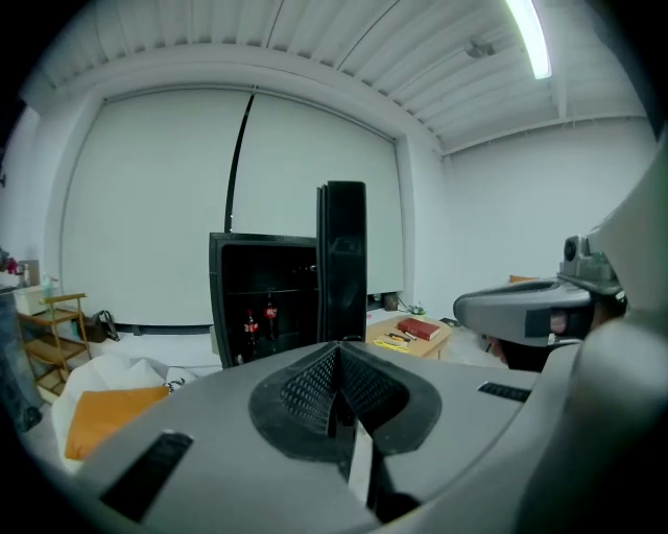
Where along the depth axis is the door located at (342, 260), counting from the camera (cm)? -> 13.3 cm.
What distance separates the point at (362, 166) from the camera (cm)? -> 146.4 cm.
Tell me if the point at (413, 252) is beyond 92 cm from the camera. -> Yes.
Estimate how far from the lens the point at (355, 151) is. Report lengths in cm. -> 141.6 cm.
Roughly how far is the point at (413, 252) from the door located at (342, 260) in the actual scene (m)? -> 1.715 m.
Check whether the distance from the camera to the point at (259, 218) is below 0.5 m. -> No.
